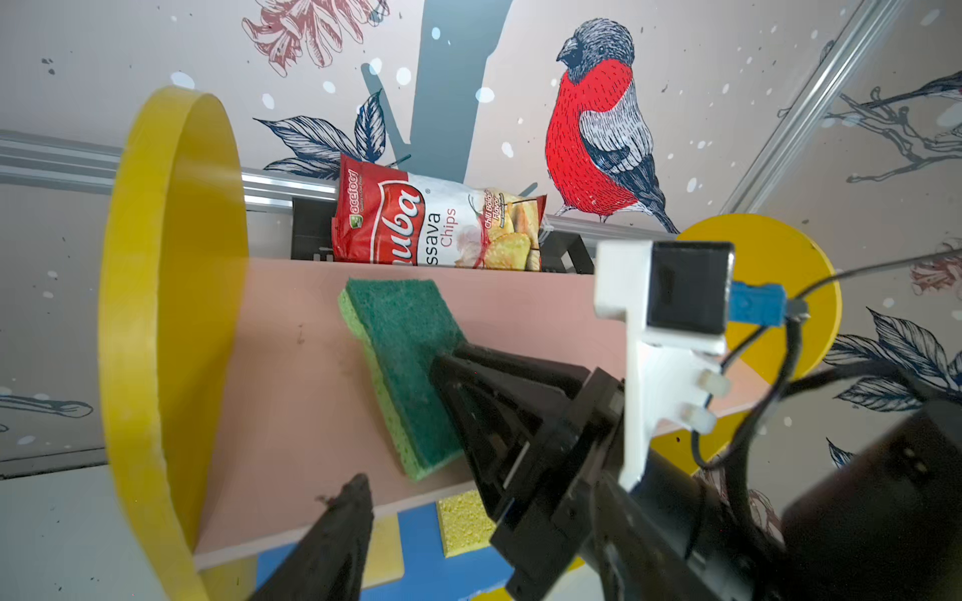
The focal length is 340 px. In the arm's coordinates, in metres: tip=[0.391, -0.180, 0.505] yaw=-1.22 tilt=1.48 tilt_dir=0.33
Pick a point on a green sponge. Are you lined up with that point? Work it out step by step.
Green sponge: pixel (396, 314)
Going straight down, the gripper lands: below the picture
Error right in the picture ≈ -0.040 m
Error up in the picture ≈ 0.132 m
Picture right, in the arm's axes = (cos(yaw), sin(yaw)) = (cos(-1.22), sin(-1.22)) = (0.344, -0.939)
Picture up, in the arm's axes = (-sin(yaw), cos(yaw)) = (0.939, 0.344)
Move = error right × picture right + error up × picture up = -0.040 × (0.344, -0.939) + 0.132 × (0.939, 0.344) = (0.110, 0.083) m
New position = tip + move = (0.391, -0.180) + (0.110, 0.083) = (0.501, -0.097) m
Distance to move = √(0.110² + 0.083²) = 0.138 m
Lined up (within 0.02 m)? 0.138 ≥ 0.02, so no
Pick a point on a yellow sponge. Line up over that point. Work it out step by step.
Yellow sponge: pixel (466, 524)
Going straight down, the gripper lands: below the picture
Error right in the picture ≈ 0.084 m
Error up in the picture ≈ 0.153 m
Picture right, in the arm's axes = (cos(yaw), sin(yaw)) = (cos(-1.22), sin(-1.22)) = (0.344, -0.939)
Picture up, in the arm's axes = (-sin(yaw), cos(yaw)) = (0.939, 0.344)
Move = error right × picture right + error up × picture up = 0.084 × (0.344, -0.939) + 0.153 × (0.939, 0.344) = (0.173, -0.026) m
New position = tip + move = (0.391, -0.180) + (0.173, -0.026) = (0.564, -0.206) m
Distance to move = √(0.173² + (-0.026)²) = 0.175 m
Lined up before the move (within 0.02 m)? 0.175 ≥ 0.02, so no
